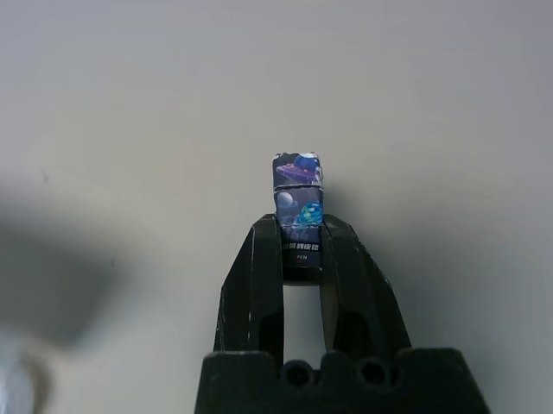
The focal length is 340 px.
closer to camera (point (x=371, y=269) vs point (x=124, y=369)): point (x=371, y=269)
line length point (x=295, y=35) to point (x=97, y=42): 4.6 inches
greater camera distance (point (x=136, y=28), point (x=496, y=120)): point (x=136, y=28)
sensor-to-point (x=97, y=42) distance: 7.8 inches
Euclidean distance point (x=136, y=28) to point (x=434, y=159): 7.1 inches
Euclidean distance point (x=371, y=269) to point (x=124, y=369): 4.1 inches
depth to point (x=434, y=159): 6.0 inches
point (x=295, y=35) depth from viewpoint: 7.4 inches
